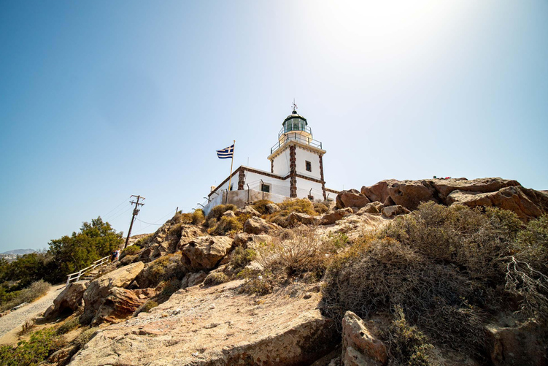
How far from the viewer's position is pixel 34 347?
6.11 metres

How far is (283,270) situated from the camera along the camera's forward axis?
5448 mm

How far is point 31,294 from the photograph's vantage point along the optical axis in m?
17.9

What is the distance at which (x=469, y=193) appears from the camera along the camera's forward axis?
7.01 meters

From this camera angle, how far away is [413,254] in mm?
3456

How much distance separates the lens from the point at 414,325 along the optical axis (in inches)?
99.4

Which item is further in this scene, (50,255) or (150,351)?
(50,255)

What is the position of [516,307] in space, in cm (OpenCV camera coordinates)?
(275, 141, 258)

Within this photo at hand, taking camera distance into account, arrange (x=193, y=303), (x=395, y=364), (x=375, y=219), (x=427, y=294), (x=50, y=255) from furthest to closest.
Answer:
1. (x=50, y=255)
2. (x=375, y=219)
3. (x=193, y=303)
4. (x=427, y=294)
5. (x=395, y=364)

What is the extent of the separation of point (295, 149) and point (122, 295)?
21.5 metres

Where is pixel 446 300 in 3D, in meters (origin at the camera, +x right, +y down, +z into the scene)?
(2.14, 1.47, 2.84)

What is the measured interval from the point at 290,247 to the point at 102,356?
382 centimetres

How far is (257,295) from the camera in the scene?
16.1 ft

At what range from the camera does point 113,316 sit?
7.78 meters

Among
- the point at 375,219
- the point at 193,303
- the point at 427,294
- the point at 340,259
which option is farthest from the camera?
the point at 375,219

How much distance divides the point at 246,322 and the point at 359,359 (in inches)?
77.1

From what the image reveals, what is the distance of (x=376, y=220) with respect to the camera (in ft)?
27.6

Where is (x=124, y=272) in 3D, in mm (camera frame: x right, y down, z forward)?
(-6695, 4007, 10197)

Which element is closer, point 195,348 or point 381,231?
point 195,348

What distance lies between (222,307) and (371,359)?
11.0 ft

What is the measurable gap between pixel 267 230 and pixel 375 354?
7.81 meters

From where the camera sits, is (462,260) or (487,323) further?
(462,260)

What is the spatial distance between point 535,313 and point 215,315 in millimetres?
4522
